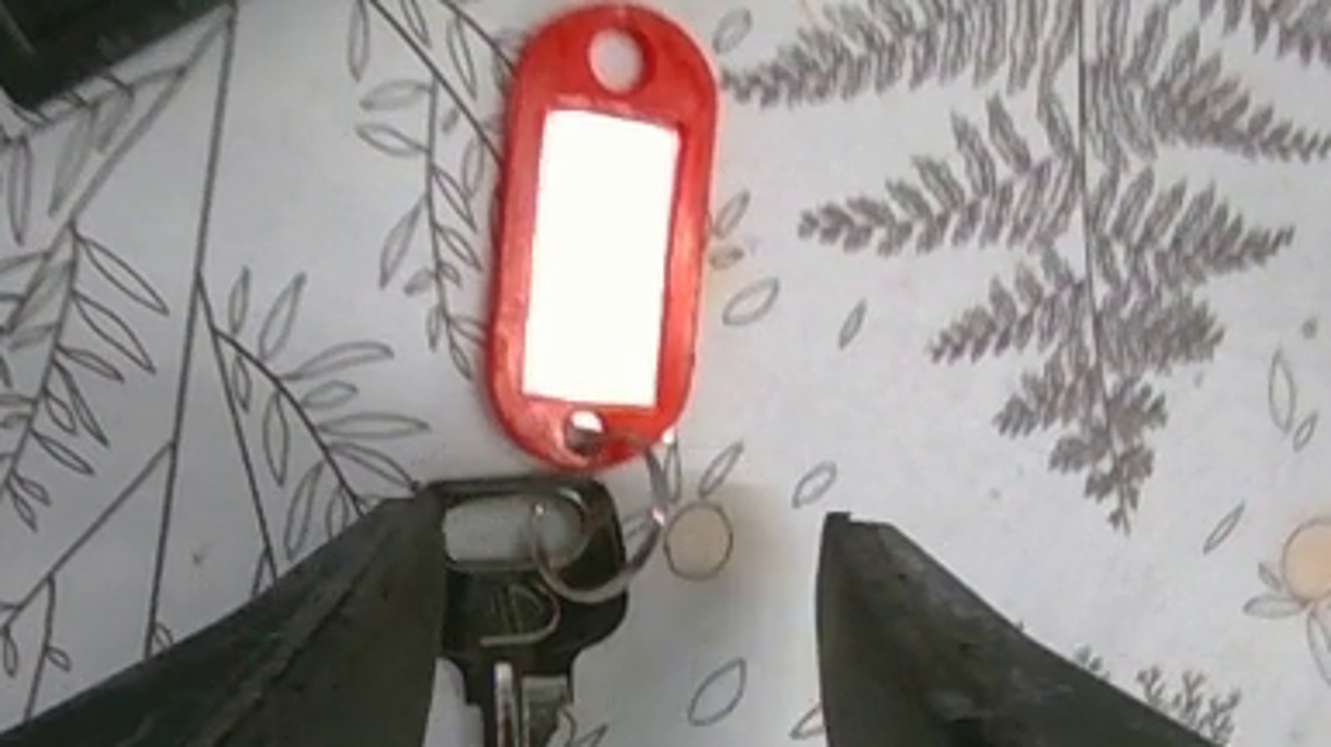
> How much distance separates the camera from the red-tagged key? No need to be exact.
0.16 meters
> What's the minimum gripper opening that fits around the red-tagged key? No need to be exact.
0.02 meters
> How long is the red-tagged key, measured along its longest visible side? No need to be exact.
0.05 meters
